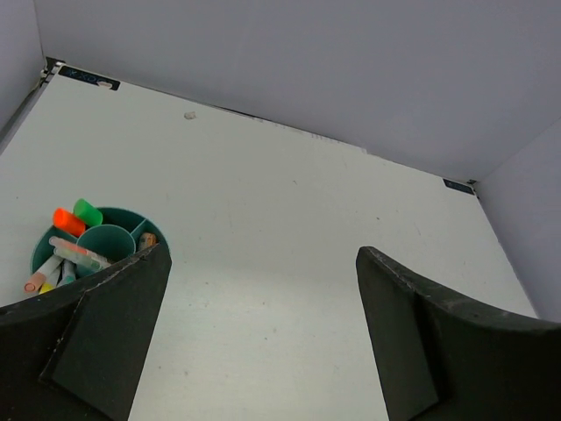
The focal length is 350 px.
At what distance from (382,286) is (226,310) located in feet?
1.434

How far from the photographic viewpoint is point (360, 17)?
0.670 metres

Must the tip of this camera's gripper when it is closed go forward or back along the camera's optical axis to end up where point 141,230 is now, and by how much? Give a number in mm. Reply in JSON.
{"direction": "forward", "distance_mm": 303}

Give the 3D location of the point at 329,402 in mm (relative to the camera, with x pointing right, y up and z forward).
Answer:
(80, -273, 495)

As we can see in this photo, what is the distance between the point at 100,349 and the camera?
0.309 ft

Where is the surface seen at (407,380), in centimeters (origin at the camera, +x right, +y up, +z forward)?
(3.7, -4.6, 9.4)

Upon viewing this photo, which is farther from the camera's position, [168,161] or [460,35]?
[460,35]

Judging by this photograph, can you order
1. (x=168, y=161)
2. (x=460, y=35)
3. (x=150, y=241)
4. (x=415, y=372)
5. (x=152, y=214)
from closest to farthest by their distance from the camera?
(x=415, y=372), (x=150, y=241), (x=152, y=214), (x=168, y=161), (x=460, y=35)

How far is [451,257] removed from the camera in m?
0.789

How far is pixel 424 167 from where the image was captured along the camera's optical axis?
39.55 inches

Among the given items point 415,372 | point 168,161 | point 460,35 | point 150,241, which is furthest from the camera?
point 460,35

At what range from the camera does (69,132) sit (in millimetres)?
602

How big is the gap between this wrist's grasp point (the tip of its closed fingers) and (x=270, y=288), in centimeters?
43.3

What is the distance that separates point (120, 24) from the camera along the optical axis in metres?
0.658

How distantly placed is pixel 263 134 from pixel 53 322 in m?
0.752

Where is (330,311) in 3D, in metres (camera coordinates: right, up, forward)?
(0.096, -0.167, 0.586)

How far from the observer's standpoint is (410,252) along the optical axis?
74.8cm

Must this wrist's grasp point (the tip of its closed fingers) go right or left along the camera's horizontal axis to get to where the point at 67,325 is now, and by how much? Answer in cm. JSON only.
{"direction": "left", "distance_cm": 4.3}

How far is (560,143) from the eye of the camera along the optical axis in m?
0.868

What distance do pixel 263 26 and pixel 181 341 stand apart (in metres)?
0.593

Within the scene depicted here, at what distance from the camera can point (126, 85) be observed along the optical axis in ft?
2.375

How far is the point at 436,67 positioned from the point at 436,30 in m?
0.086

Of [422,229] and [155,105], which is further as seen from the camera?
[422,229]

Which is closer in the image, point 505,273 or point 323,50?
point 323,50

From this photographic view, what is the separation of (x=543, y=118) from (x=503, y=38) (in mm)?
304

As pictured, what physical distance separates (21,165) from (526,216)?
1.135 m

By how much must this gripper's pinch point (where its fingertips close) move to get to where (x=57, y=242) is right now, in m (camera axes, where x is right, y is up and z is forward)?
(-0.201, -0.011, 0.176)
